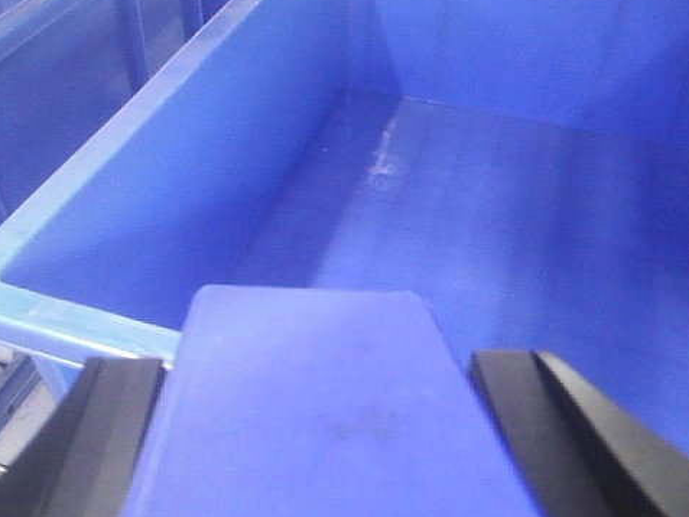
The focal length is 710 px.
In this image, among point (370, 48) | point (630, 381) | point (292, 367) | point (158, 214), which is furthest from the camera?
point (370, 48)

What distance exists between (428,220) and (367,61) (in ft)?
0.633

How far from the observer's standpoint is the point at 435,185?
1.904 feet

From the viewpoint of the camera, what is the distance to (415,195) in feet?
1.872

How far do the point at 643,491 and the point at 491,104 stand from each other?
60.4 centimetres

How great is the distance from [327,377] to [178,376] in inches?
0.78

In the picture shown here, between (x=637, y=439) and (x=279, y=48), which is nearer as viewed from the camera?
(x=637, y=439)

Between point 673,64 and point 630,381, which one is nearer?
point 630,381

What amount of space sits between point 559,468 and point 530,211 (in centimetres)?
48.9

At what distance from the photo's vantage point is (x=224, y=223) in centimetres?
46.8

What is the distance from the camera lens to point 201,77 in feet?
1.286

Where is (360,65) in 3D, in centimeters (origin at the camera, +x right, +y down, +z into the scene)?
(1.5, -18.2, 66.1)

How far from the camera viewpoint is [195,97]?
39.0 centimetres

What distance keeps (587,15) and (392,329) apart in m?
0.544

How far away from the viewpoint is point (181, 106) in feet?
1.234

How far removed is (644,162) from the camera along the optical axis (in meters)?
0.610

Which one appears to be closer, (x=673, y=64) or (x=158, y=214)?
(x=158, y=214)

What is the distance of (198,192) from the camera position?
42.0cm

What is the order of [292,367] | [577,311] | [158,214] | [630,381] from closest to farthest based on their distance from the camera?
1. [292,367]
2. [158,214]
3. [630,381]
4. [577,311]

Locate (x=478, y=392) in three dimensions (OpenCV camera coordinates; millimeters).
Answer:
(19, 19, 105)

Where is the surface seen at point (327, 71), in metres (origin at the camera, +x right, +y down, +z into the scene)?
(-0.015, -0.164, 0.613)

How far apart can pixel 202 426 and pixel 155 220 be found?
0.306 meters

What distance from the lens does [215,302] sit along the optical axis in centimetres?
11.6
